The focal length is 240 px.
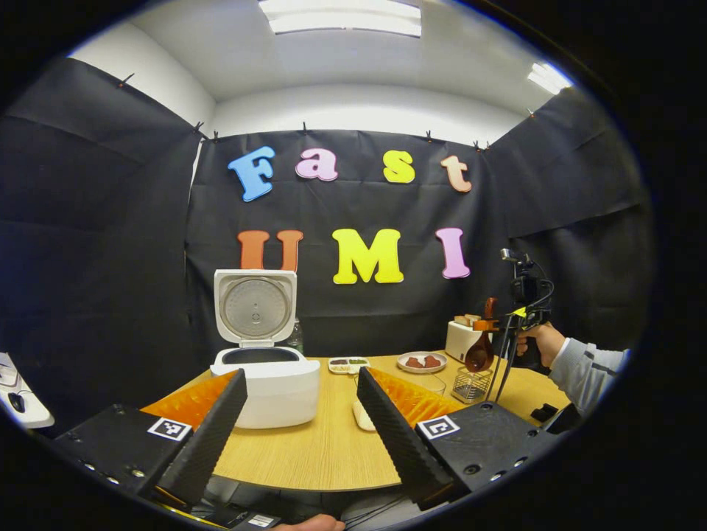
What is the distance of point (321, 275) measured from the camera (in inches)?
41.00

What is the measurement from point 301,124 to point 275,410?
59.31 inches

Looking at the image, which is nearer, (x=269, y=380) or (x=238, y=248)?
(x=269, y=380)

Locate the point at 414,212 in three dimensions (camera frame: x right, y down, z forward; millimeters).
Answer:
(306, -293, 1105)

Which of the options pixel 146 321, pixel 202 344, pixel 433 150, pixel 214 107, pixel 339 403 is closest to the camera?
pixel 339 403

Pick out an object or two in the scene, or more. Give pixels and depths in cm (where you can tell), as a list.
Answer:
- white rice cooker (268, 376): 33.3 cm
- pale wooden table (310, 450)
- dark brown glossy wooden spoon (482, 348)
- wire chopstick holder (470, 384)

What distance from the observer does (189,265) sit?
2.947ft

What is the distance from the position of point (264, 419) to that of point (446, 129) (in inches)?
81.95

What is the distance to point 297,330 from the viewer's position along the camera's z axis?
0.783 metres

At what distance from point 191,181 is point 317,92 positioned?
1.477 m

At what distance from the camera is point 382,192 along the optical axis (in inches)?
43.52

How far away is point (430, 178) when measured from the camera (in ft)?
3.709

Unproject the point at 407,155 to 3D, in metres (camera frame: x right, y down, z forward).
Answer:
(0.322, -0.669, 1.140)

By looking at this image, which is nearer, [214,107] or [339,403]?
[339,403]

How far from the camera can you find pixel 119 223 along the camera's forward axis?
0.519 m

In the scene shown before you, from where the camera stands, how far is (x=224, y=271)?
53.2 centimetres

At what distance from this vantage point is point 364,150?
1.135 meters

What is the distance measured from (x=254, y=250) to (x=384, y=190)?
708mm
